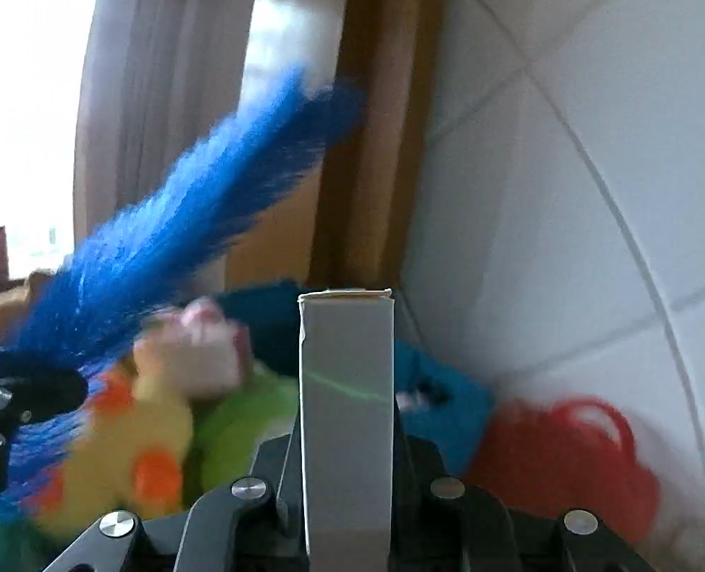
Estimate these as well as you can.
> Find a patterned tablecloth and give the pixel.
There isn't a patterned tablecloth in this view.
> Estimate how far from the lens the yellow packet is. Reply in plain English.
This image doesn't seem to have a yellow packet in it.
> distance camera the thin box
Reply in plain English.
Estimated at 0.074 metres.
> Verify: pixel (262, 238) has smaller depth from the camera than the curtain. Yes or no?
yes
